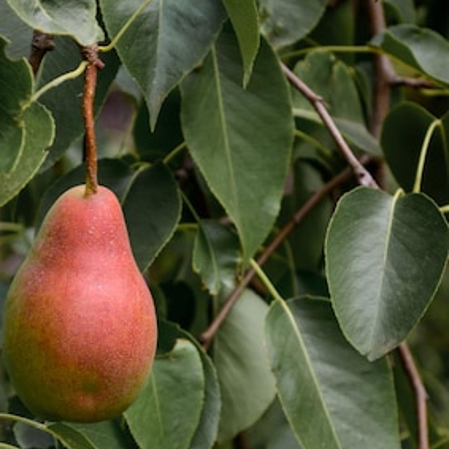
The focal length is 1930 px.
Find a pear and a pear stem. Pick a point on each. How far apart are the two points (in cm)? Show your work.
Pear: pixel (80, 313), depth ≈ 70.0 cm
Pear stem: pixel (89, 116), depth ≈ 69.1 cm
Difference across the image ≈ 7.1 cm
Depth difference = 70.0 - 69.1 = 0.9 cm
Total distance = sqrt(difference across the image^2 + depth difference^2) = sqrt(7.1^2 + 0.9^2) = 7.2 cm
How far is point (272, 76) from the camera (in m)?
0.878
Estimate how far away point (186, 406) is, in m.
0.854
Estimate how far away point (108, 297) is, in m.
0.707
